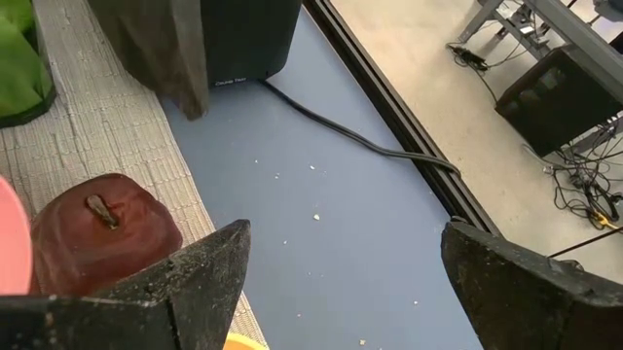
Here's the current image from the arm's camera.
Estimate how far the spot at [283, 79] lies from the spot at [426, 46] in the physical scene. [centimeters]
214.1 cm
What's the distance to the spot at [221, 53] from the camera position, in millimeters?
240 mm
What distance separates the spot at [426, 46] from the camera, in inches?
84.3 in
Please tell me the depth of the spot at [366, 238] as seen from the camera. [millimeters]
265 mm
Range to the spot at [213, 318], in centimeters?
7.7 cm
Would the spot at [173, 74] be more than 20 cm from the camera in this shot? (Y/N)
N
